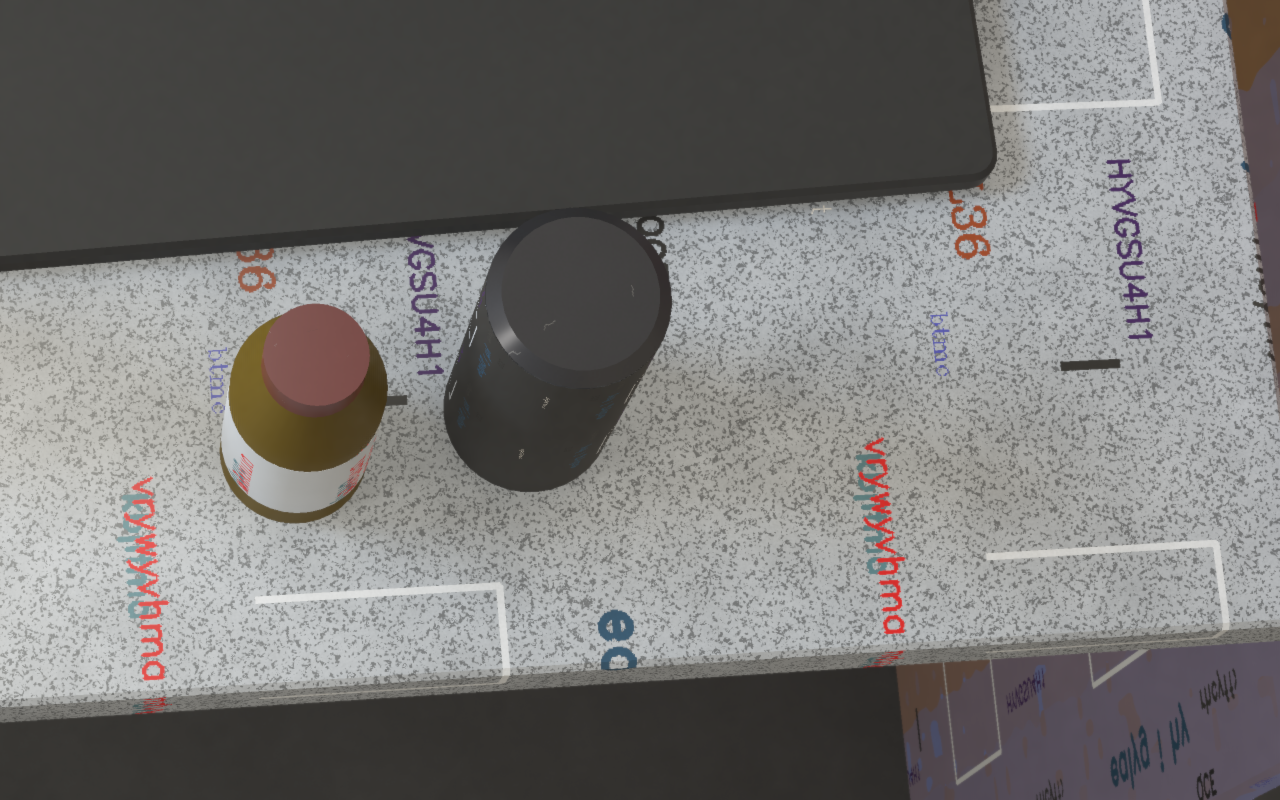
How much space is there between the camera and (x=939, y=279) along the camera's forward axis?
123.1 cm

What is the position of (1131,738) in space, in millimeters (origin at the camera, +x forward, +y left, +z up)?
(1647, -212, -146)

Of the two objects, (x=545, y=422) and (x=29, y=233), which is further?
(x=29, y=233)

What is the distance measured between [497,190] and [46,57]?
14.7 centimetres

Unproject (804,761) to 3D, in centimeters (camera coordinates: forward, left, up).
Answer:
(206.6, -8.9, -19.6)

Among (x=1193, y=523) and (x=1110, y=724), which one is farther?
(x=1110, y=724)

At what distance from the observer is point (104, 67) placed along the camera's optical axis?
1.196m

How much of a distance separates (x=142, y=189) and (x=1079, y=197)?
0.304 metres

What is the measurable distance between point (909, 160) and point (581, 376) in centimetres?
20.3

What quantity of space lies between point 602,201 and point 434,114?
0.196ft

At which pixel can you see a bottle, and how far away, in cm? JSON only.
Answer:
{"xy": [302, 414], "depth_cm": 108.4}

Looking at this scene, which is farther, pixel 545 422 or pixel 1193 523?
pixel 1193 523

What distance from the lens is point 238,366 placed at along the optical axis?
1105 mm

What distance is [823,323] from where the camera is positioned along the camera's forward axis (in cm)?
122.1

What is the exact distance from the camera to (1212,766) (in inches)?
60.47

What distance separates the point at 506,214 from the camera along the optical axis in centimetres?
120.3

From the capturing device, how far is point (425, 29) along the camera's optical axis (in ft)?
3.985

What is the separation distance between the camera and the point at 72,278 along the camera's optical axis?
3.903 ft
